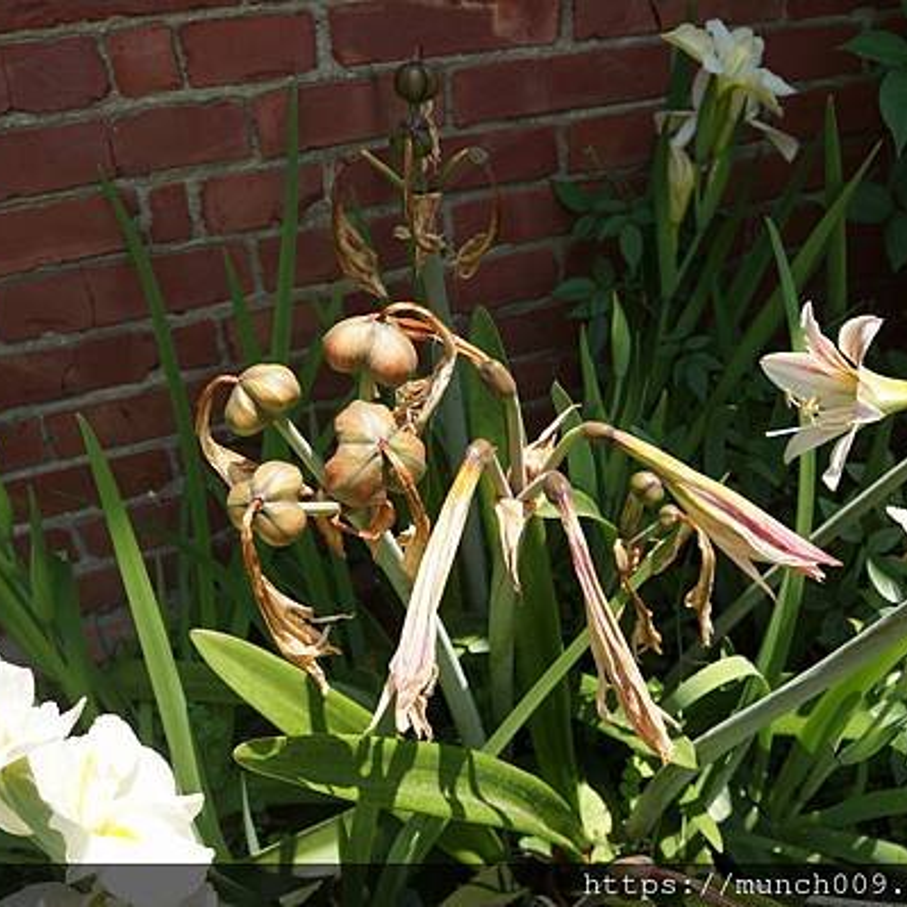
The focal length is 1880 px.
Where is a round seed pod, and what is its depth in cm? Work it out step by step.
Location: (371, 351)
Edges: (326, 335), (417, 364)
Span in pixels = sqrt((417 - 326)^2 + (364 - 335)^2) = 96 px
Real span ≈ 5.0 cm
Depth = focal length * real span / span in pixels = 1880 * 5.0 / 96 = 97.9 cm
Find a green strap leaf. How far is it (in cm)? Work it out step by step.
Location: (417, 780)
Edges: (244, 744), (576, 817)
Span in pixels = sqrt((576 - 244)^2 + (817 - 744)^2) = 340 px
Real span ≈ 20.1 cm
Depth = focal length * real span / span in pixels = 1880 * 20.1 / 340 = 111.1 cm
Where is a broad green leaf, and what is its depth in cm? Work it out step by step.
Location: (151, 639)
Edges: (82, 417), (219, 849)
Span in pixels = sqrt((219 - 82)^2 + (849 - 417)^2) = 453 px
Real span ≈ 27.3 cm
Depth = focal length * real span / span in pixels = 1880 * 27.3 / 453 = 113.3 cm
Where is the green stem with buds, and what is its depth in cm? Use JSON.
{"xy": [839, 662], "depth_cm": 105.3}
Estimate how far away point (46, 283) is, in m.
1.423
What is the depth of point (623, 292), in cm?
158.2
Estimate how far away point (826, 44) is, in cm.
162.3
